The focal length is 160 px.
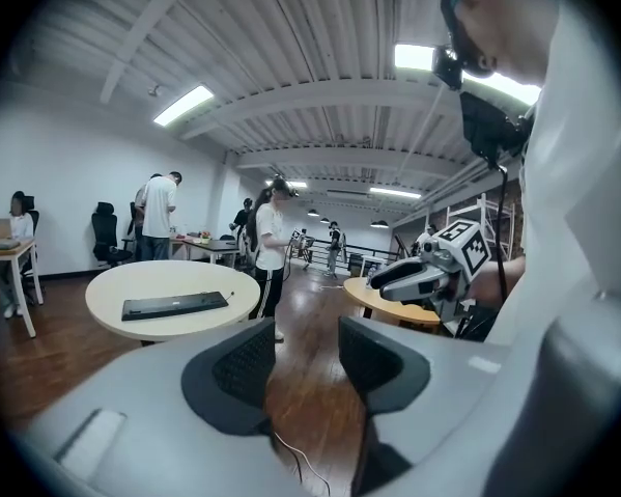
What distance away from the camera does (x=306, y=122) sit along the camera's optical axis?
2036 millimetres

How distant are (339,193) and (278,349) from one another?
167.18 inches

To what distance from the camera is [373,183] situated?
155.98 inches

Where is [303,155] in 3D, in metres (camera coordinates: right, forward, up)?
(-0.147, 2.821, 1.848)

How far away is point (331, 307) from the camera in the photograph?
2236 millimetres

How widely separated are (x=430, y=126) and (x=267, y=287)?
9.046 feet

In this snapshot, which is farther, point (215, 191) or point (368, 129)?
point (215, 191)

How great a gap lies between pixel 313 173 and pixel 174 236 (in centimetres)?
361.0

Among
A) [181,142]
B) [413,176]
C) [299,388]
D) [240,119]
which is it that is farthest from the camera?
[413,176]

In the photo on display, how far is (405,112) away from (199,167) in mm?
3739

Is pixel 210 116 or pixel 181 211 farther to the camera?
pixel 181 211

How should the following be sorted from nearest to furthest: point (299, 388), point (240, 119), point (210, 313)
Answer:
1. point (210, 313)
2. point (299, 388)
3. point (240, 119)

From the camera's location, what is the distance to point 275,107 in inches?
55.09

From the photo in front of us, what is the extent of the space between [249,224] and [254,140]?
259.0 cm

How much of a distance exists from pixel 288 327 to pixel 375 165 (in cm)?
285.5

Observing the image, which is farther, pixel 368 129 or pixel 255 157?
pixel 255 157

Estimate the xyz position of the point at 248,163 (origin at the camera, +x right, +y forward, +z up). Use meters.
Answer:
(-1.449, 3.236, 1.974)

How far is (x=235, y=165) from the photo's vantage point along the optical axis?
334.4 cm

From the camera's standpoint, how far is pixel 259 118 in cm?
201.0

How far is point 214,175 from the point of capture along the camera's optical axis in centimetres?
308.7

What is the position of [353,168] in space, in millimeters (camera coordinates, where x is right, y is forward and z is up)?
(1004, 3394, 1893)

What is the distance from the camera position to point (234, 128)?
2281 millimetres

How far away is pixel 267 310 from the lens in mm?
1265
